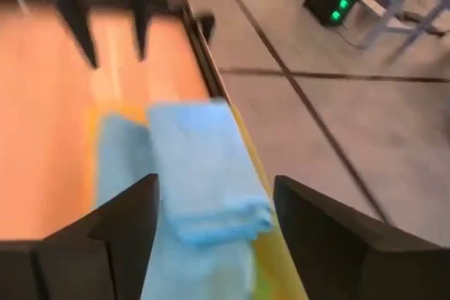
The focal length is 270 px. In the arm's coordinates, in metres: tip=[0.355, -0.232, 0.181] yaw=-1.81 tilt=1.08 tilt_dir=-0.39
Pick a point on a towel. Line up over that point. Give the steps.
Towel: at (217, 202)
Spot straight below the gripper: (153, 285)
Gap right in the picture ≈ 0.050 m
Gap up in the picture ≈ 0.072 m
Picture right, in the arm's axes = (cos(yaw), sin(yaw)) = (cos(-1.81), sin(-1.81)) = (-0.237, -0.972)
Picture up, in the arm's axes = (-sin(yaw), cos(yaw)) = (0.972, -0.237)
Move = gap right · picture right + gap up · picture up = 0.050 · (-0.237, -0.972) + 0.072 · (0.972, -0.237) = (0.058, -0.066) m
Target = tip + move = (0.355, -0.232) + (0.058, -0.066) = (0.413, -0.298) m
Distance to move = √(0.058² + (-0.066)²) = 0.088 m
Already lined up (within 0.02 m)? 0.088 ≥ 0.02, so no
